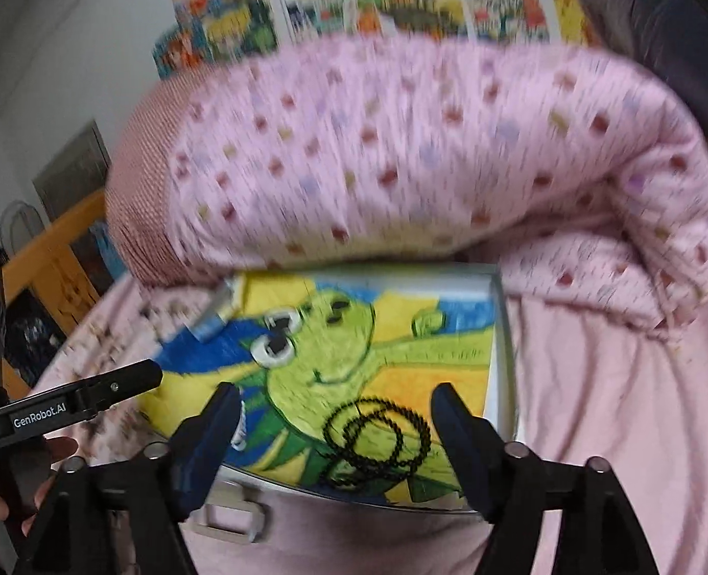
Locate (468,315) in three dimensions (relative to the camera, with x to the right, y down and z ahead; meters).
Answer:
(0.123, 0.029, 0.319)

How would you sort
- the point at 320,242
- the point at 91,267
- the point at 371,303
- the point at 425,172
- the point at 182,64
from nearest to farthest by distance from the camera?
1. the point at 425,172
2. the point at 320,242
3. the point at 371,303
4. the point at 182,64
5. the point at 91,267

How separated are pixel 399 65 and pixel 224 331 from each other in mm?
392

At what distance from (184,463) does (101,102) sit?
1612mm

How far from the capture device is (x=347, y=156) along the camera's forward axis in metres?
0.279

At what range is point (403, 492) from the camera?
19.4 centimetres

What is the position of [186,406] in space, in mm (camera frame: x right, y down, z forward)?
(-186, 132, 296)

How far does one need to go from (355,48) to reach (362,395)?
1.420ft

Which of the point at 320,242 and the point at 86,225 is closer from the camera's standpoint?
the point at 320,242

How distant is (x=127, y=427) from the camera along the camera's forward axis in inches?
10.63

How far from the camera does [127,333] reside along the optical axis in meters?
0.405

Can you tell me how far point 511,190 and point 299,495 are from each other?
1.000ft

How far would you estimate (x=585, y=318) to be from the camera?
267 millimetres

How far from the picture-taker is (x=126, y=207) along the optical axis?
402 mm

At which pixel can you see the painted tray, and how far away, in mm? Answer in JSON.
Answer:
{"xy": [503, 358], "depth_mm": 253}

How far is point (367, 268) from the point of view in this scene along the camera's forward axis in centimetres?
37.2

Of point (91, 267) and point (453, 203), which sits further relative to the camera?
point (91, 267)

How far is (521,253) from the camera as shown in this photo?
322 mm
